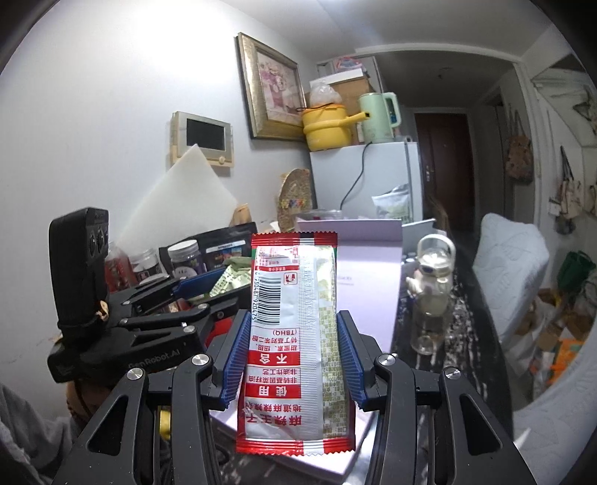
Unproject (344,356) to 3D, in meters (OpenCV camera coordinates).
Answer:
(0.023, 0.046, 0.095)

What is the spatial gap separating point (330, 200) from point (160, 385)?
3.536 ft

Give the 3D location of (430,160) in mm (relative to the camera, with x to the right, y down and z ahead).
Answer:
(2184, -1503, 3000)

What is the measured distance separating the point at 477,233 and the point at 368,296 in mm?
3734

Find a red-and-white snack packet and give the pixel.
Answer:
(294, 343)

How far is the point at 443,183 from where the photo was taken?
3.01 meters

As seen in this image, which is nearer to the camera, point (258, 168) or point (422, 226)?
point (422, 226)

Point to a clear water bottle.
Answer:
(433, 294)

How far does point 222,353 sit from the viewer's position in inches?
3.21

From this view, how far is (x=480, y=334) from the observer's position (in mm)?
368

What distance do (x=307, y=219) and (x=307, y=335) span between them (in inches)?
21.98

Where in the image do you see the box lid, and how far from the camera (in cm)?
(368,261), 44.0 cm

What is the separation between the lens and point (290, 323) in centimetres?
11.5

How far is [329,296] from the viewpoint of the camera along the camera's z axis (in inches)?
4.82

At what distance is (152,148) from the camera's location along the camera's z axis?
17.92 inches

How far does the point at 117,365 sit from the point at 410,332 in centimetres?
52.7

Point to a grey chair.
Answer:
(511, 269)

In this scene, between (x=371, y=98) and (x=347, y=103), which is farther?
(x=347, y=103)

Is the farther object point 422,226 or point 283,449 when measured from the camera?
point 422,226

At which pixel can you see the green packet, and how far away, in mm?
[233,278], 198 mm

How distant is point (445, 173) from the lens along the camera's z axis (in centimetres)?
293.3

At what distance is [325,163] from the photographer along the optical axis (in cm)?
101.5
